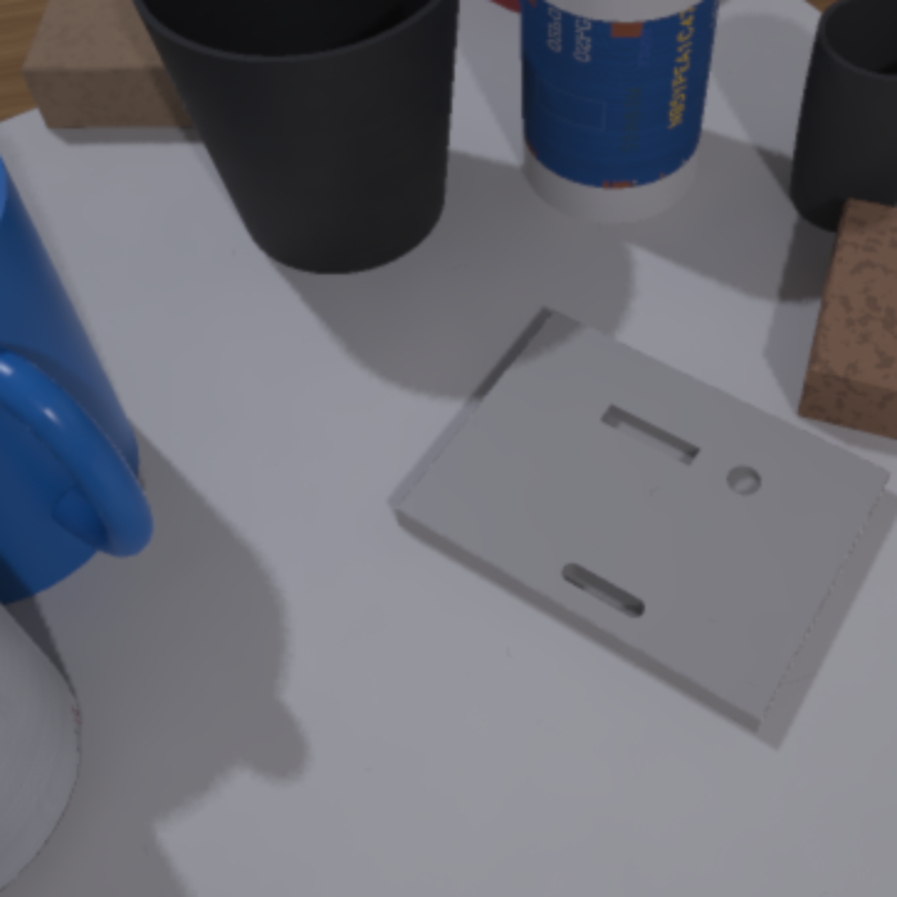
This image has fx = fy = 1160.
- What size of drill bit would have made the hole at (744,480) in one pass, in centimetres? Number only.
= 0.9
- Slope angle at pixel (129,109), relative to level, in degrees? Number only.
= 90
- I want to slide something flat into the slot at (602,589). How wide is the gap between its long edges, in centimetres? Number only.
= 0.5
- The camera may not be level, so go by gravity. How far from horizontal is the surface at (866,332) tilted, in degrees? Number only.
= 0
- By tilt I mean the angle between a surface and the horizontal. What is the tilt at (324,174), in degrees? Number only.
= 83
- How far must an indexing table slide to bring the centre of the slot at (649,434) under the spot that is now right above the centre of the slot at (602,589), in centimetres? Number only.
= 4.6
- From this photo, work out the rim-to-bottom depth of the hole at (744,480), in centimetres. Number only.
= 0.4
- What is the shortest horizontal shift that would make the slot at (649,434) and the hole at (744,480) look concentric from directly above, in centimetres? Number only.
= 2.7
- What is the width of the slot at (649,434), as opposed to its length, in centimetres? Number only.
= 0.6
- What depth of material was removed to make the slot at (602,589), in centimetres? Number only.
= 0.7
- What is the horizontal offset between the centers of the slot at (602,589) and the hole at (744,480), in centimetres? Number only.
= 4.8
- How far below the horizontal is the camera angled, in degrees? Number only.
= 57
